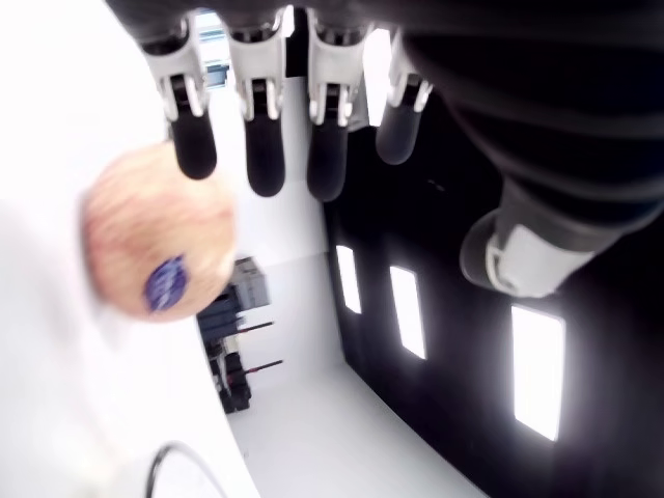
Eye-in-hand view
range to pixel (116,239)	0.157 meters.
the apple @ (157,233) depth (from camera)	0.161 meters.
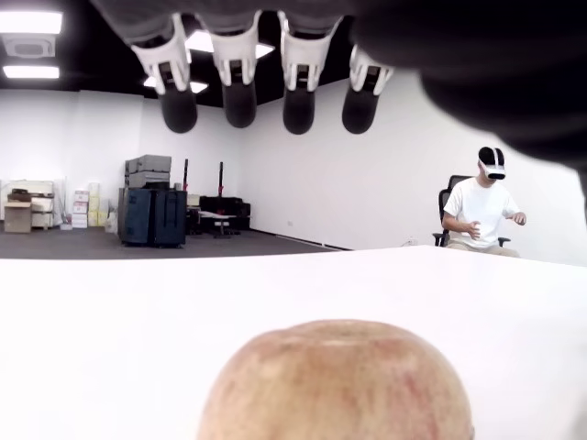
range to pixel (427,380)	0.076 meters.
